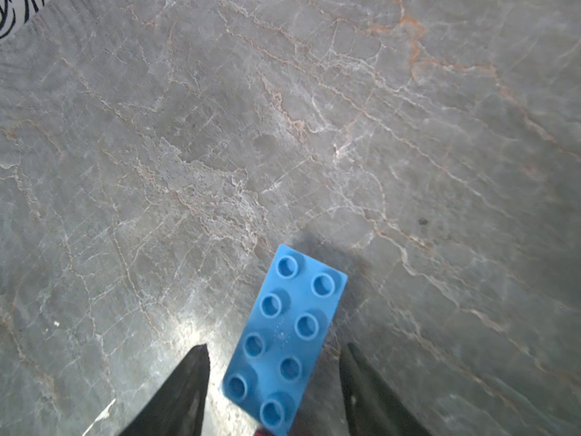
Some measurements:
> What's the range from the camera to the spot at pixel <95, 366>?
The camera is 130 millimetres from the spot at pixel <95, 366>.
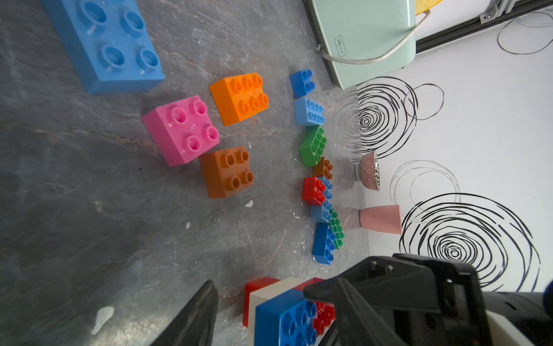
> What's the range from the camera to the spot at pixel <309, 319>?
The camera is 136 millimetres from the spot at pixel <309, 319>.
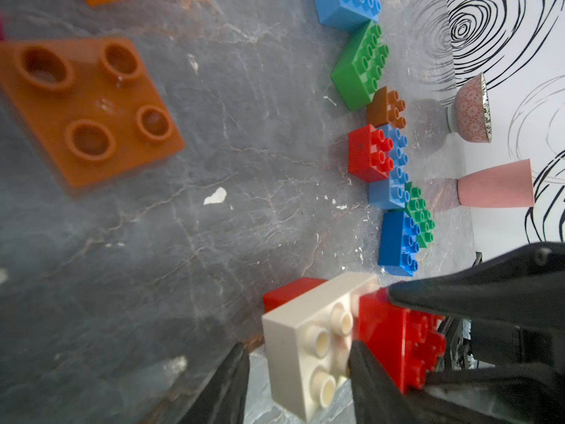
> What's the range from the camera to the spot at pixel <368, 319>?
The camera is 96 millimetres from the spot at pixel <368, 319>.
